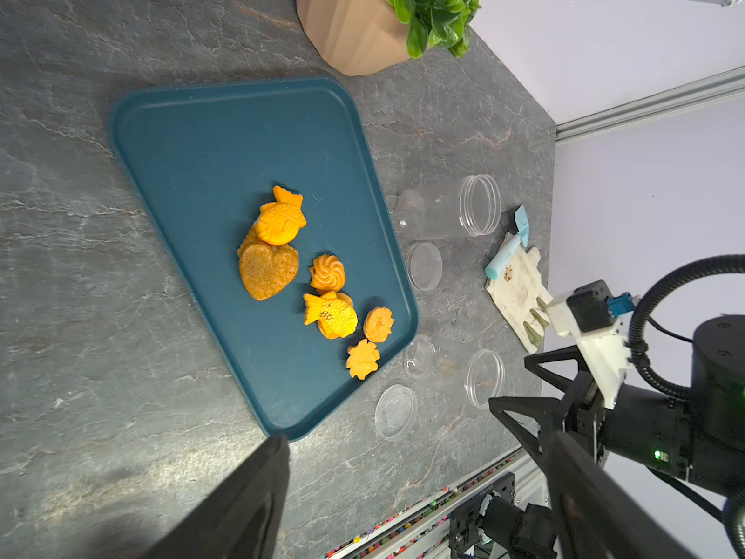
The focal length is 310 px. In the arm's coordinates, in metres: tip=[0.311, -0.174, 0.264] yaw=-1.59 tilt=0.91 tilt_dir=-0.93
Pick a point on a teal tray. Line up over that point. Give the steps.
Teal tray: pixel (209, 144)
Where the gripper would land: (206, 347)
Error right in the image: about -0.003 m
Error up in the image: about 0.159 m
Image right, in the arm's axes = (cos(yaw), sin(yaw)) = (cos(-1.59), sin(-1.59)) = (-0.019, -1.000)
Image up, in the arm's axes = (-sin(yaw), cos(yaw)) = (1.000, -0.019)
Move = error right * image right + error up * image up = -0.003 * (-0.019, -1.000) + 0.159 * (1.000, -0.019) = (0.159, 0.000) m
New position = tip + move = (0.311, -0.174) + (0.159, 0.000) = (0.470, -0.174) m
Distance to move = sqrt(0.159^2 + 0.000^2) = 0.159 m
Lined up already (within 0.02 m)? 0.159 >= 0.02, so no
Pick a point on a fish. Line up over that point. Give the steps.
Fish: pixel (330, 311)
Where the gripper would land: (206, 347)
Error right in the image: about 0.101 m
Error up in the image: about 0.025 m
Image right, in the arm's axes = (cos(yaw), sin(yaw)) = (cos(-1.59), sin(-1.59)) = (-0.019, -1.000)
Image up, in the arm's axes = (-sin(yaw), cos(yaw)) = (1.000, -0.019)
Move = error right * image right + error up * image up = 0.101 * (-0.019, -1.000) + 0.025 * (1.000, -0.019) = (0.023, -0.101) m
New position = tip + move = (0.311, -0.174) + (0.023, -0.101) = (0.334, -0.275) m
Distance to move = sqrt(0.023^2 + (-0.101)^2) = 0.104 m
Lined up already (within 0.02 m)? 0.104 >= 0.02, so no
